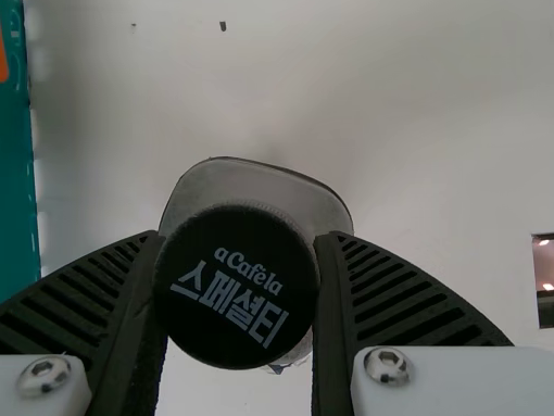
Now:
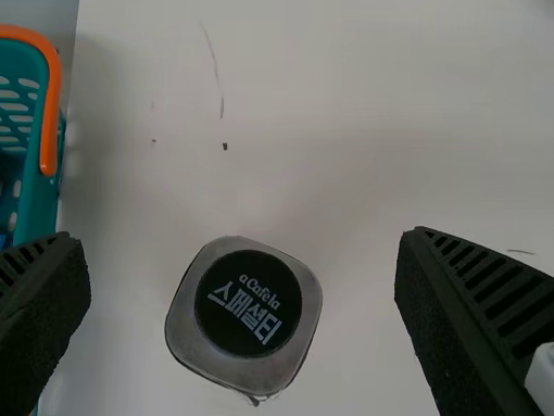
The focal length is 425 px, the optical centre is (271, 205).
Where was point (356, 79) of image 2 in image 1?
out of view
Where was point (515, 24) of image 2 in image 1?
out of view
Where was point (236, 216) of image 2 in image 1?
[241, 116]
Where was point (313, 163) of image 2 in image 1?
[334, 42]
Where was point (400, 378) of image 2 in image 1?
hidden
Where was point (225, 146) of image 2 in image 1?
[223, 25]
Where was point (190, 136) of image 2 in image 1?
[178, 16]
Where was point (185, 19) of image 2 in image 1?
out of view
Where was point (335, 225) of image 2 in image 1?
[362, 121]
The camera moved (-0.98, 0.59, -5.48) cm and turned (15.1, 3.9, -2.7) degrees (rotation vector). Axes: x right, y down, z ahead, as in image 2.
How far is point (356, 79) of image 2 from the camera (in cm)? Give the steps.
Same point in image 1: out of view, so can't triangulate
Depth ~ 37.7 cm
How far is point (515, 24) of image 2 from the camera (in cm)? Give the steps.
Same point in image 1: out of view, so can't triangulate
Depth ~ 41.3 cm
